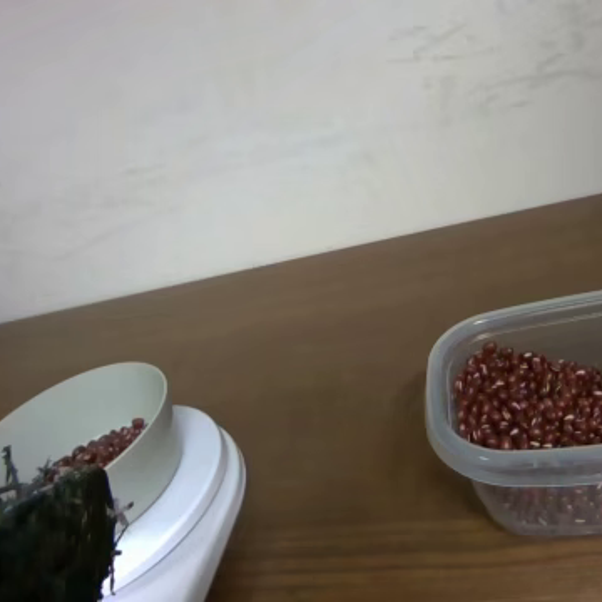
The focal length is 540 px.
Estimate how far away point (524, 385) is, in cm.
29.4
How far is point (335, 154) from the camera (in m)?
0.59
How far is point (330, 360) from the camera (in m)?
0.45
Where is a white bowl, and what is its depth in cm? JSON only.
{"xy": [116, 393], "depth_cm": 35.4}
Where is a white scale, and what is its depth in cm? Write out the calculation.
Pixel: (173, 542)
Opposite edges: (152, 504), (229, 534)
Size in the image = √((229 - 152)² + (534 - 504)²) = 83 px
True size ≈ 4.5 cm
Depth = focal length · true size / size in the image = 540 · 4.5 / 83 = 29.3 cm
